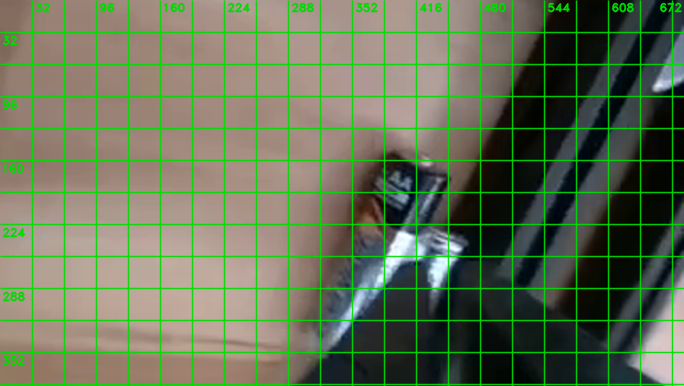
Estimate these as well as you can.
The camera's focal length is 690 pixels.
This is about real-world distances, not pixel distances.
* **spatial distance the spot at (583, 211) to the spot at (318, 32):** 0.076 m.
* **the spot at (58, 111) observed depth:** 0.115 m.
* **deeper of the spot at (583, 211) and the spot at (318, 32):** The spot at (583, 211).
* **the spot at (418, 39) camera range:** 0.140 m.
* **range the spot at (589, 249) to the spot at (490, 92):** 0.052 m.
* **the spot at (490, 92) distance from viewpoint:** 0.154 m.
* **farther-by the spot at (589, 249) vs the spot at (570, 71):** 0.027 m.
